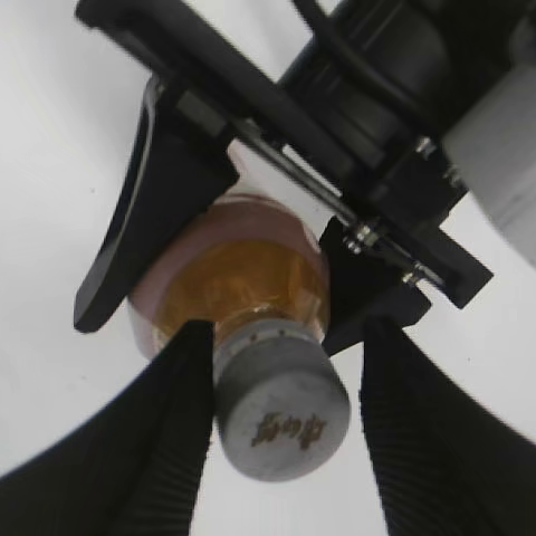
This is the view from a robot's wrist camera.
distance from fingertips to the cap located at (280, 413) (mm): 13
